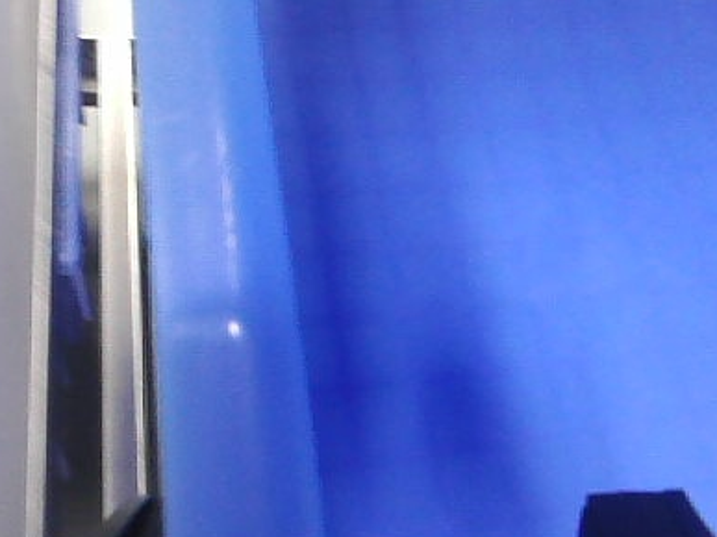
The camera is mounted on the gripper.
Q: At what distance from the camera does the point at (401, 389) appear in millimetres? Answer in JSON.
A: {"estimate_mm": 275}
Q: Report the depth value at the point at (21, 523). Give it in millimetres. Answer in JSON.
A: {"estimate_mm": 305}
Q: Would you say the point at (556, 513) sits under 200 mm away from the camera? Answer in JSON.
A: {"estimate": false}
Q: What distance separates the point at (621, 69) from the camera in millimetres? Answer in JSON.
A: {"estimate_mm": 326}
